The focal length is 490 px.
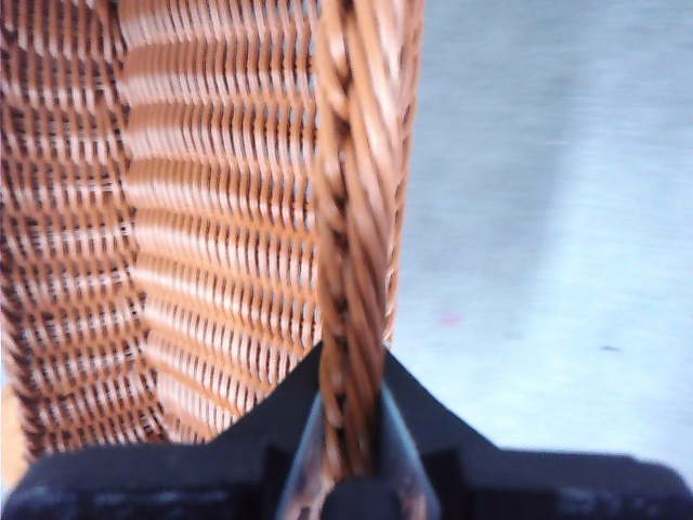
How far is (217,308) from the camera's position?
219 millimetres

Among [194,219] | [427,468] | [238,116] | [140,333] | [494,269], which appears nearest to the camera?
[427,468]

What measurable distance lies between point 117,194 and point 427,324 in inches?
7.53

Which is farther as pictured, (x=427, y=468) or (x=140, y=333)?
(x=140, y=333)

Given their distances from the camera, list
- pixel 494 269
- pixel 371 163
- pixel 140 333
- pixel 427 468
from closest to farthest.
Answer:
1. pixel 427 468
2. pixel 371 163
3. pixel 140 333
4. pixel 494 269

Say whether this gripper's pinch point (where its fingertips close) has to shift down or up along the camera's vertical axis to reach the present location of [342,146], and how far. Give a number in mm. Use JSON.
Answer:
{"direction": "up", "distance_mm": 48}

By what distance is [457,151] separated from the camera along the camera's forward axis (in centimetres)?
28.8

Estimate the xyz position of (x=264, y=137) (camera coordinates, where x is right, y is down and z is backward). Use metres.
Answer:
(-0.035, -0.048, -0.191)

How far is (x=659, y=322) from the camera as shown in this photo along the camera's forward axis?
284 mm

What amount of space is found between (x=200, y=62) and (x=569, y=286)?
0.23m

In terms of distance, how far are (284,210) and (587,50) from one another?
0.20 metres

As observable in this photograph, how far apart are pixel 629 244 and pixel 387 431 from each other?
24.9 cm

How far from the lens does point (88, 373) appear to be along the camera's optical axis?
0.24 meters

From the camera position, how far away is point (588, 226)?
282mm

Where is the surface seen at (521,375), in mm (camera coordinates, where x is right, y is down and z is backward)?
(103, 73, -304)

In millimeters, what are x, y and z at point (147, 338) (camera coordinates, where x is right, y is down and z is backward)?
(-108, 42, -256)

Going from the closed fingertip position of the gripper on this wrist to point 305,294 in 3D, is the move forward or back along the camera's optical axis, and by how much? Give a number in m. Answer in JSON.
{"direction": "forward", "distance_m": 0.054}

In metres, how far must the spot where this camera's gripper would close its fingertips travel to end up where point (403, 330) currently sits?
0.18

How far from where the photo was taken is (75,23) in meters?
0.23

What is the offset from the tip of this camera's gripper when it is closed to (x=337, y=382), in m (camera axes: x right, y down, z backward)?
(-0.004, 0.000, 0.032)

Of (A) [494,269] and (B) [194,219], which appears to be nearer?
(B) [194,219]

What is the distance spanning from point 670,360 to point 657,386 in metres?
0.02

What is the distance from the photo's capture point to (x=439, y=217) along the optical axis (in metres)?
0.30

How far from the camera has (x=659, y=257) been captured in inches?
10.94

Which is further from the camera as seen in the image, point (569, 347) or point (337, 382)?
point (569, 347)

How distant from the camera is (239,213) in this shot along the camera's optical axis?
20.4cm

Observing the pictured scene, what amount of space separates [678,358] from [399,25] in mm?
285
